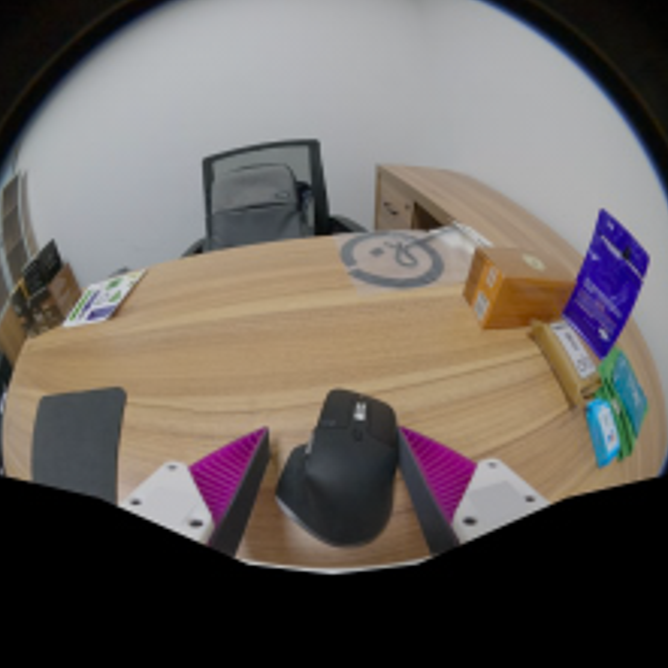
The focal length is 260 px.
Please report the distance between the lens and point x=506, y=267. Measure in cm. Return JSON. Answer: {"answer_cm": 23.5}
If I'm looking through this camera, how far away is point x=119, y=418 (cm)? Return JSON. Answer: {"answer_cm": 19.7}
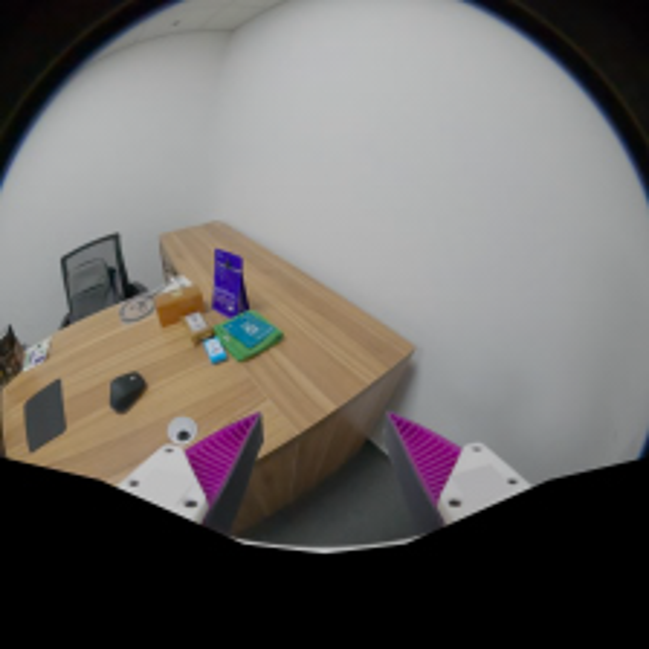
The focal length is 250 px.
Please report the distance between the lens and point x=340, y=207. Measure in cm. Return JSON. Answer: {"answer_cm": 87.2}
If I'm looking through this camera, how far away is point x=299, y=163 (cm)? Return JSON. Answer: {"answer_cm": 92.4}
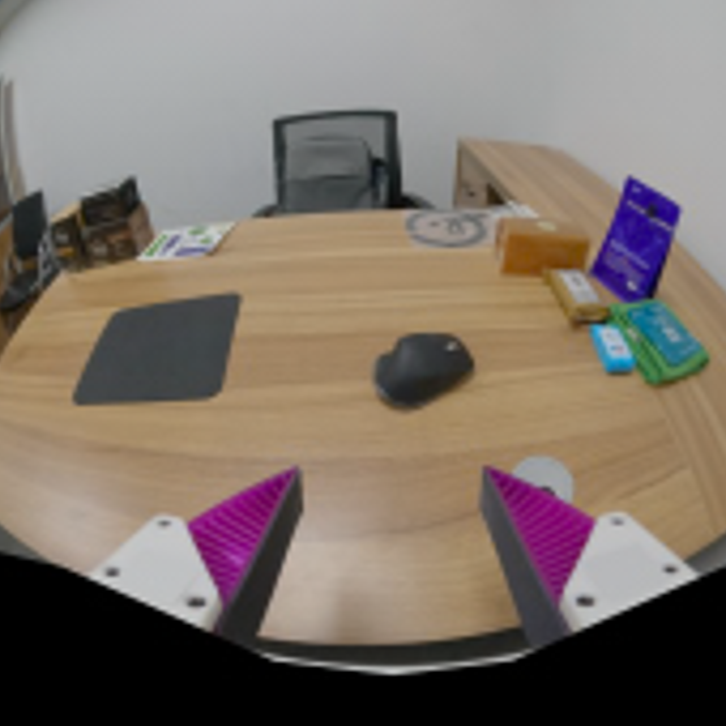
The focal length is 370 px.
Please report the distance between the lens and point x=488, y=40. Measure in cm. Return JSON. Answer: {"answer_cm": 118.1}
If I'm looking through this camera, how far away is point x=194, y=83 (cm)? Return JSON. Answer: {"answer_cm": 129.9}
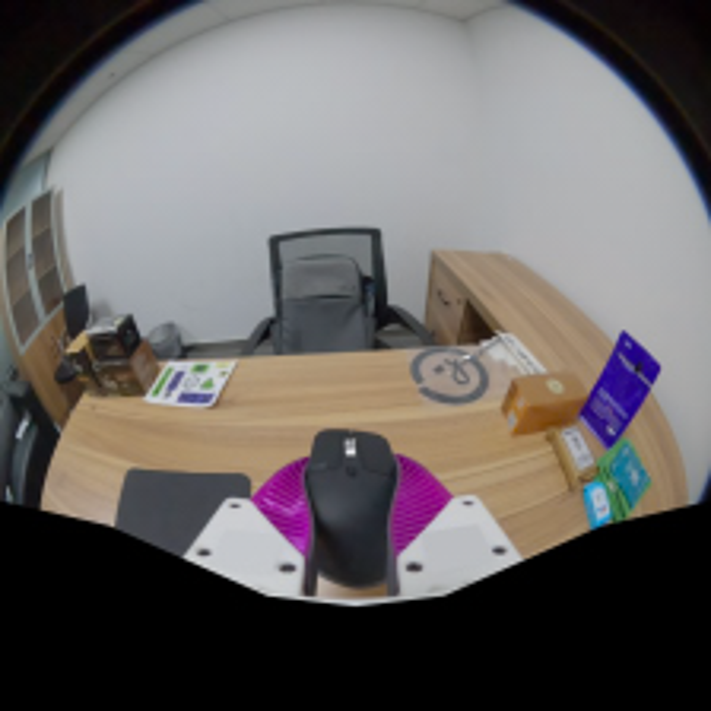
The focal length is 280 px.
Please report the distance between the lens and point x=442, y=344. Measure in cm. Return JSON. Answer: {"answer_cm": 118.4}
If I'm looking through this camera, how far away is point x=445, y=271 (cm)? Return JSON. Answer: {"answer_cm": 106.4}
